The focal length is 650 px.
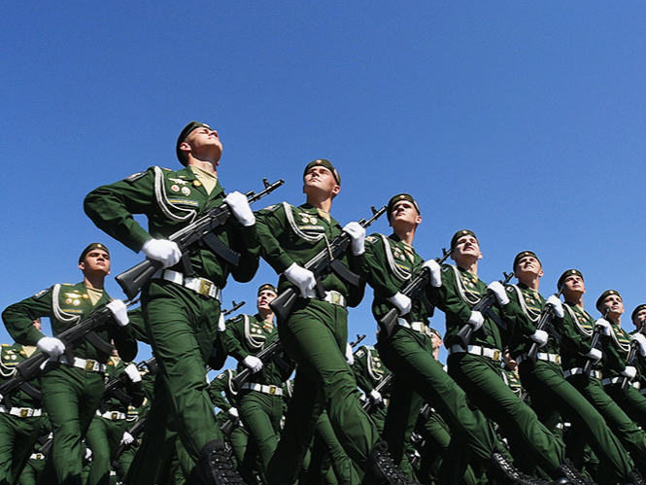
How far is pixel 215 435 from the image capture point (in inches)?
137

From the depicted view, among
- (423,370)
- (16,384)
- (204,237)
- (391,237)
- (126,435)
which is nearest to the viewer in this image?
(204,237)

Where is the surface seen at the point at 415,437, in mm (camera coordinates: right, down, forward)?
(1586, 3408, 11458)

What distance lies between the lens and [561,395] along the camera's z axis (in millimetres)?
6476

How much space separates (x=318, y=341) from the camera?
444 cm

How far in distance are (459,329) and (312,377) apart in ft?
6.97

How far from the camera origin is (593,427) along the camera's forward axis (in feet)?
20.3

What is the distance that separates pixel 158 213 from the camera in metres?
4.43

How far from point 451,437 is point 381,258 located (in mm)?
2546

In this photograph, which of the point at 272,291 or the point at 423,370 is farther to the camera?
the point at 272,291

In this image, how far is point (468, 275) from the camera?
6819 millimetres

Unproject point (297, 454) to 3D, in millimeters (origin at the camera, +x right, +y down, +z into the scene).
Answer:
(-194, 1589, 4845)

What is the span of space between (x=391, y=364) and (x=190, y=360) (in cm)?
221

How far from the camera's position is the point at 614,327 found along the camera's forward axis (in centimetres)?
828

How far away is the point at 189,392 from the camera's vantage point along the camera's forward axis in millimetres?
3590

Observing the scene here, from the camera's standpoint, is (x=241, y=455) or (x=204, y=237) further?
(x=241, y=455)

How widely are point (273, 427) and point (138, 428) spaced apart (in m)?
3.38

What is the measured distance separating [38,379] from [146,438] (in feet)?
8.21

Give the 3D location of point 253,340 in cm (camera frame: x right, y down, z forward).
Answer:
(-81, 113, 741)

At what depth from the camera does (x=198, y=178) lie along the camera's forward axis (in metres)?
4.72

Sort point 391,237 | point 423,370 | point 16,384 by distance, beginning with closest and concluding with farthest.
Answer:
point 423,370 → point 391,237 → point 16,384

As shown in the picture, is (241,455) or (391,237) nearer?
(391,237)

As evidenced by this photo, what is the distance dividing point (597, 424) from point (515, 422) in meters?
1.35
